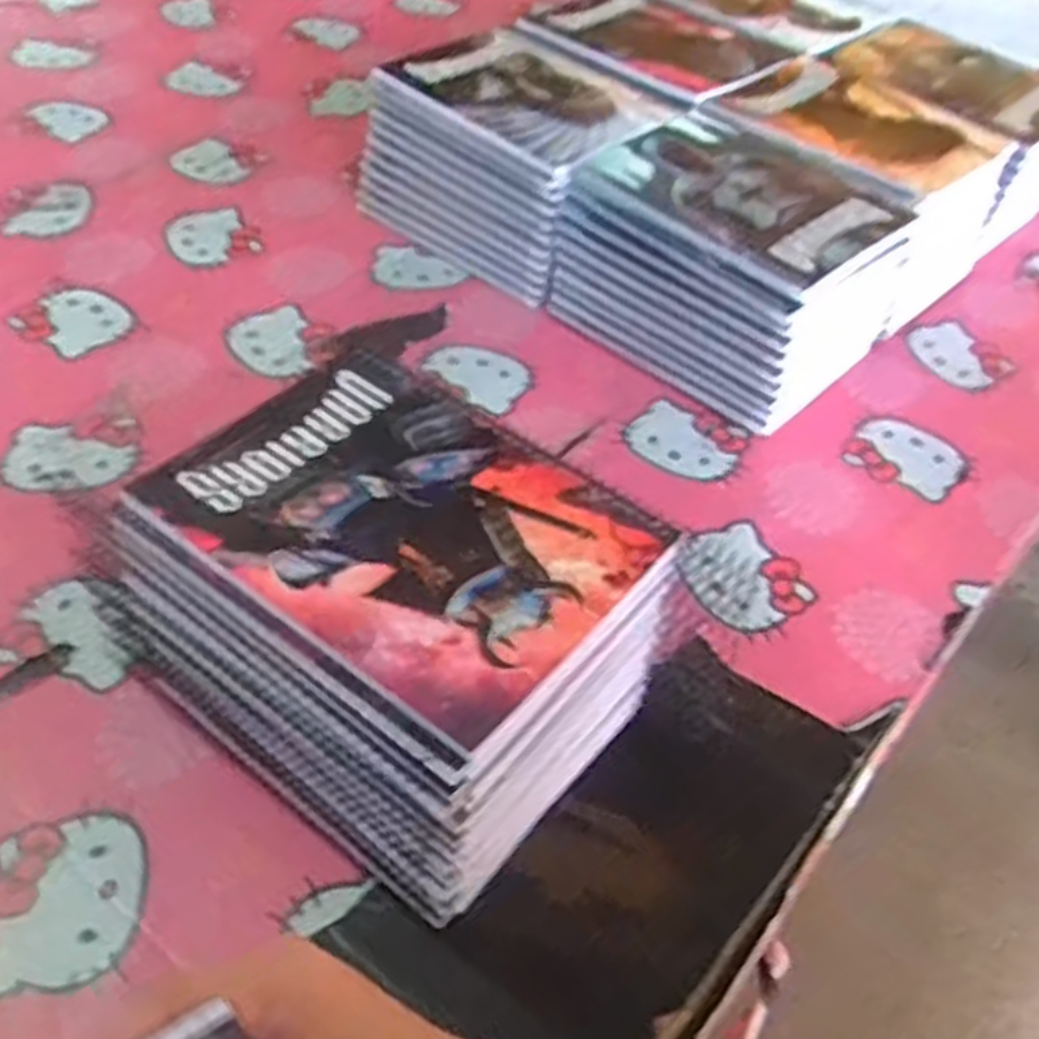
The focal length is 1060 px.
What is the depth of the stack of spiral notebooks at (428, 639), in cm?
50.0
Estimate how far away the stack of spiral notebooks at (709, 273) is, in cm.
76.5
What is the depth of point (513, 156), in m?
0.781
